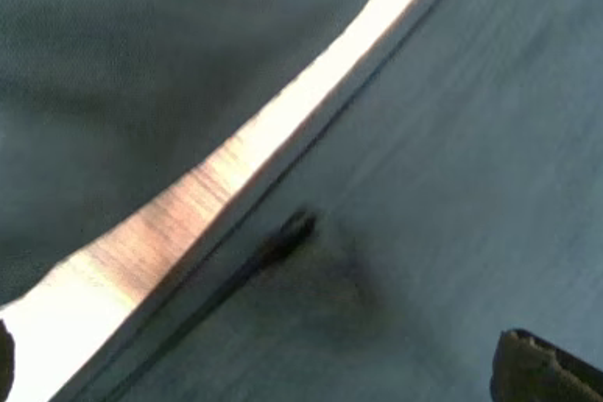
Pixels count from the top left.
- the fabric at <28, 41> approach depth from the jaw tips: 0.06 meters
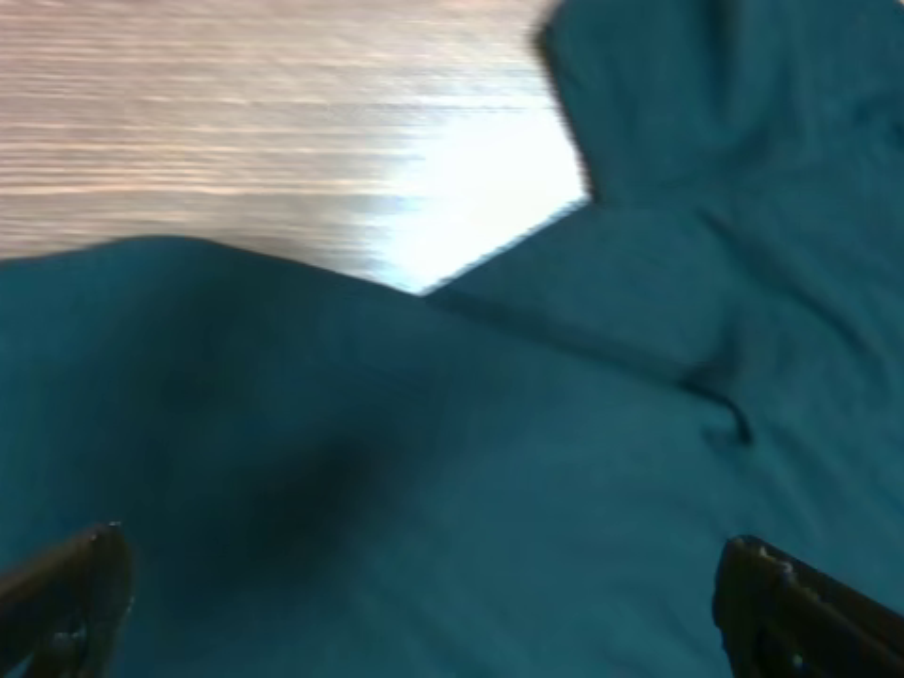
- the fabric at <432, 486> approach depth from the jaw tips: 0.16 meters
